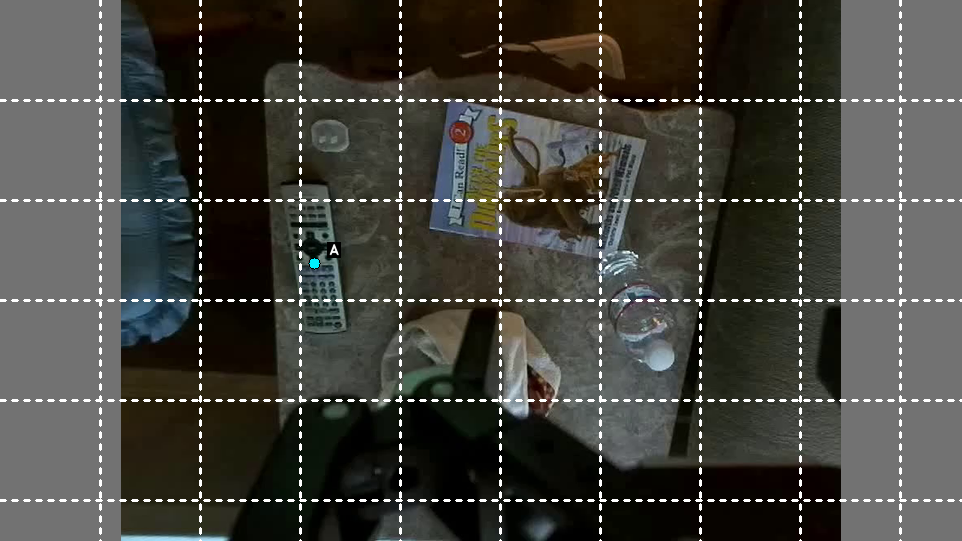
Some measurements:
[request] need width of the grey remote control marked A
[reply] ~0.051m
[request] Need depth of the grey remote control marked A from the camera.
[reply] ~0.698m
